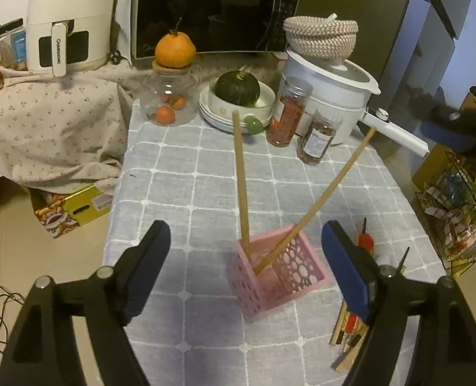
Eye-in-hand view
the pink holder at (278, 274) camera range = 12.0 in
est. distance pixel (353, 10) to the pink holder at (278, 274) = 30.2 in
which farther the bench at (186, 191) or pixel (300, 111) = Pixel (300, 111)
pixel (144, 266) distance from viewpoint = 3.3 in
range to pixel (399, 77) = 19.5 in
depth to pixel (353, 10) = 19.9 in
